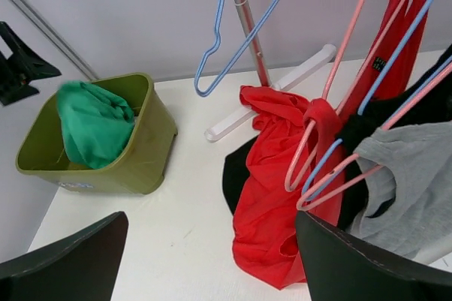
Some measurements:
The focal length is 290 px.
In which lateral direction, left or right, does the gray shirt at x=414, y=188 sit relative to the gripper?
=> For the gray shirt at x=414, y=188, it's right.
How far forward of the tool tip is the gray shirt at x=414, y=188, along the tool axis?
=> 120 mm along the approach axis.
